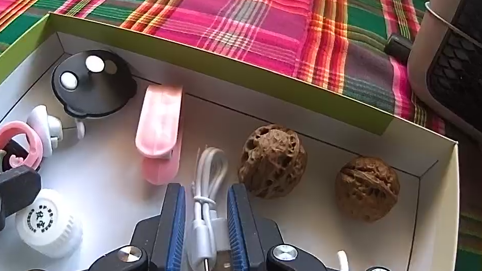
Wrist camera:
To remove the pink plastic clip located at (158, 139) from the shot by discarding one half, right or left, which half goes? left
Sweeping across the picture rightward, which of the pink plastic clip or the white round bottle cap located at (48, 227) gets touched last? the pink plastic clip
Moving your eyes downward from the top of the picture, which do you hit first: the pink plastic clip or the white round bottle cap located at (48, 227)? the pink plastic clip
